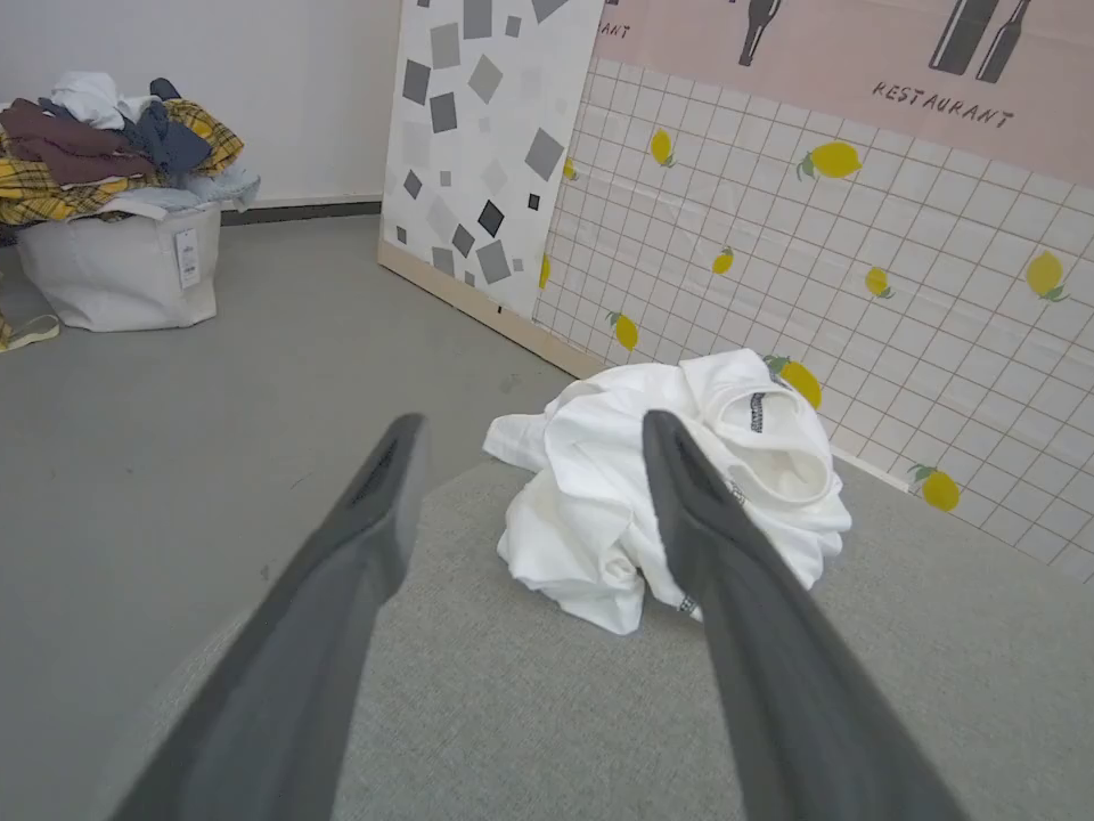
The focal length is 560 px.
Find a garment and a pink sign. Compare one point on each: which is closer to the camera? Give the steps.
Garment: at (88, 155), depth ~ 88.3 cm
Pink sign: at (1086, 89), depth ~ 62.9 cm
Compare the depths: 62.9 < 88.3
Closer: pink sign
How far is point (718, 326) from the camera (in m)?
1.001
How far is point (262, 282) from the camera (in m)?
1.392
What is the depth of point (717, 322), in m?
1.001
